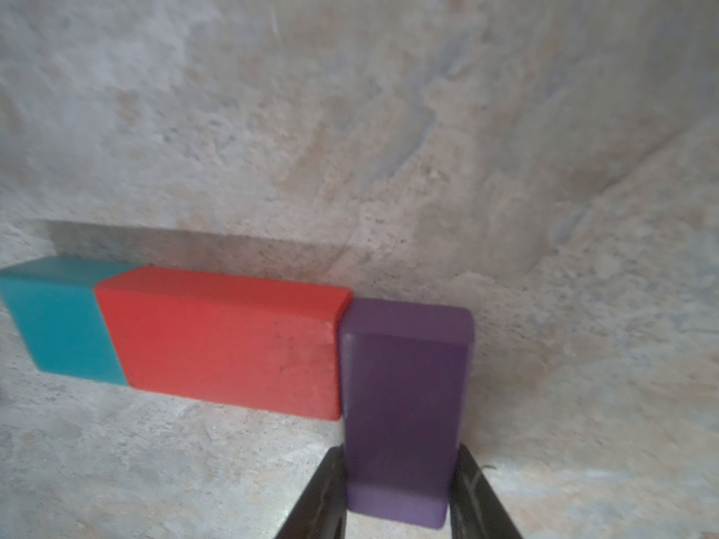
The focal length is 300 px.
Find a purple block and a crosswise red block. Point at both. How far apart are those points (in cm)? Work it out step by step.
Purple block: pixel (398, 440), depth ≈ 7.7 cm
Crosswise red block: pixel (215, 337), depth ≈ 7.3 cm
Gap in the image plane ≈ 5.0 cm
Depth gap = 7.7 − 7.3 = 0.4 cm
Distance = √(gap in the image plane² + depth gap²) = √(5.0² + 0.4²) = 5.0 cm
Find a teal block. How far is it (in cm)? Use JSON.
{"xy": [47, 287], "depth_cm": 7.5}
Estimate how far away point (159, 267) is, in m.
0.08
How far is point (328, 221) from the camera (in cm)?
7.5
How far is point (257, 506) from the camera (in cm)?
12.7
